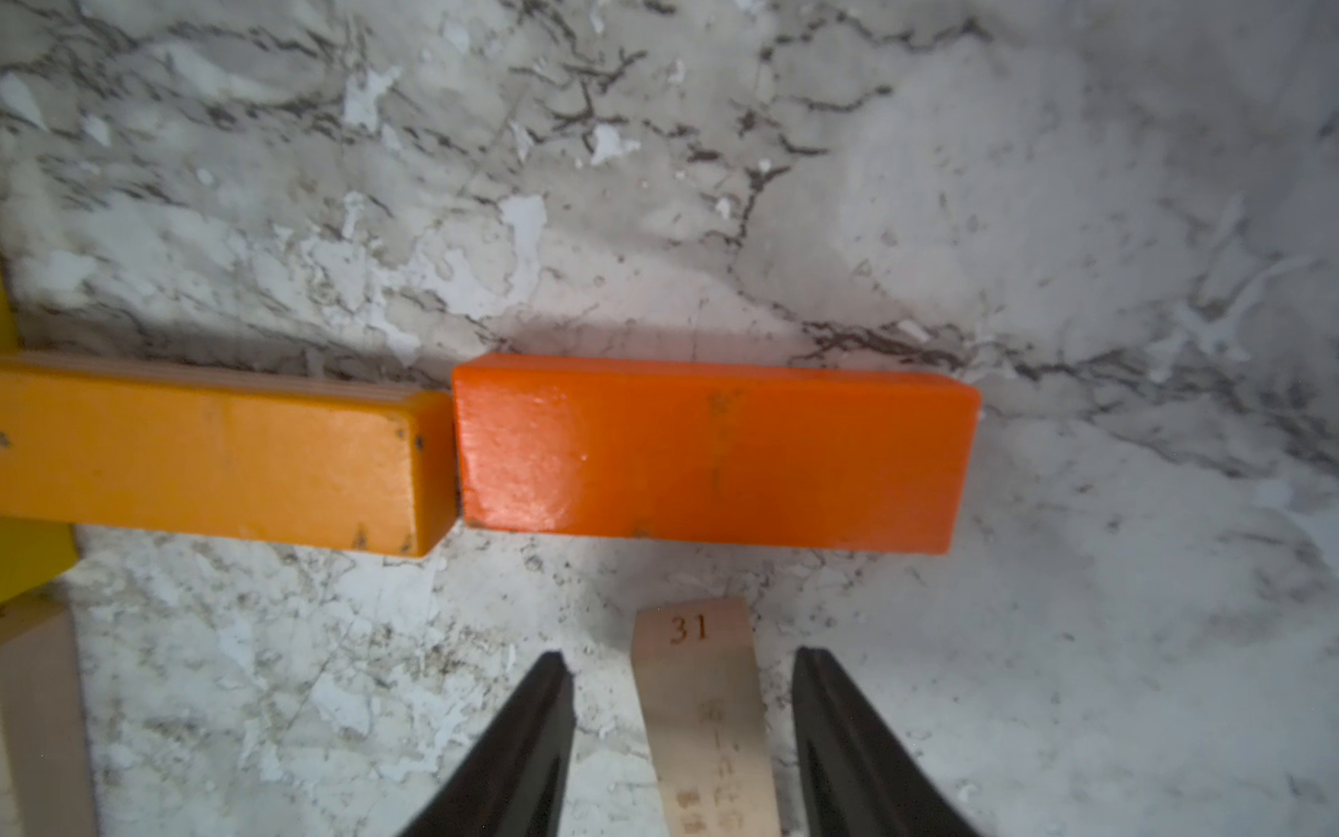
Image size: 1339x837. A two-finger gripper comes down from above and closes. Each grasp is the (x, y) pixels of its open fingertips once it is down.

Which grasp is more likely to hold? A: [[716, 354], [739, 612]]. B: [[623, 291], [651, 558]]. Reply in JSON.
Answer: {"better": "B", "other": "blocked"}

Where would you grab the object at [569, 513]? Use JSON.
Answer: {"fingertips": [[699, 564], [714, 296]]}

